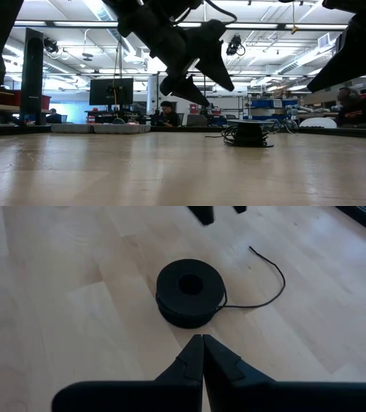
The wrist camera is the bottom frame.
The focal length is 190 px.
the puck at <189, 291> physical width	3 inches
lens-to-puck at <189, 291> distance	8 inches
